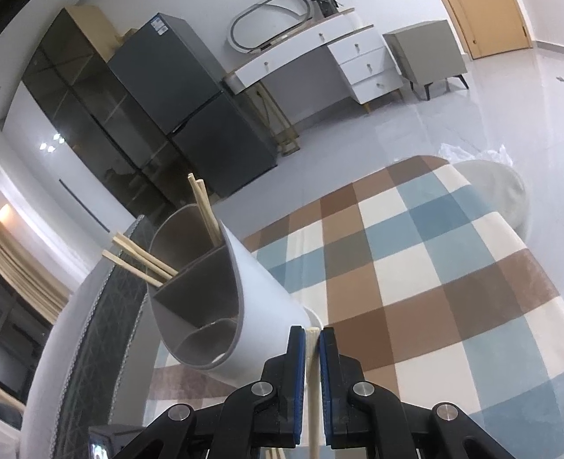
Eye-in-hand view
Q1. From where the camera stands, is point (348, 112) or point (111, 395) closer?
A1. point (111, 395)

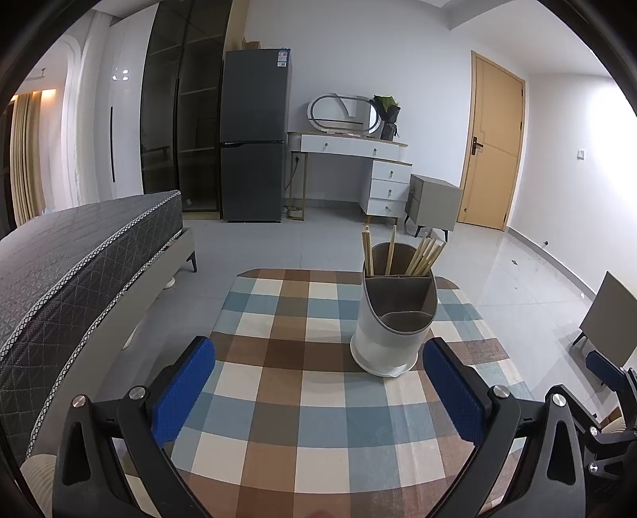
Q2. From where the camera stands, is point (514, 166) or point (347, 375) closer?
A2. point (347, 375)

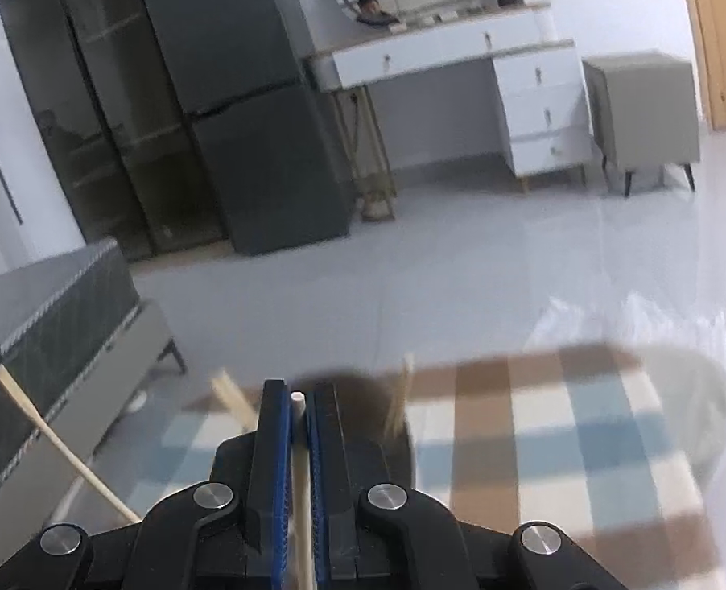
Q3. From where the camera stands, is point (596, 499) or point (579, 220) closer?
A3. point (596, 499)

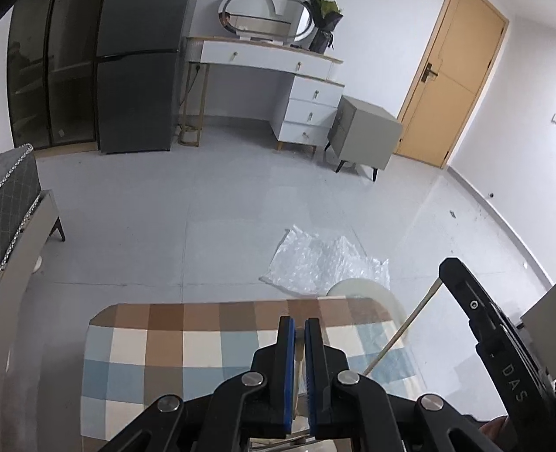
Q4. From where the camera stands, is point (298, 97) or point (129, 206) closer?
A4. point (129, 206)

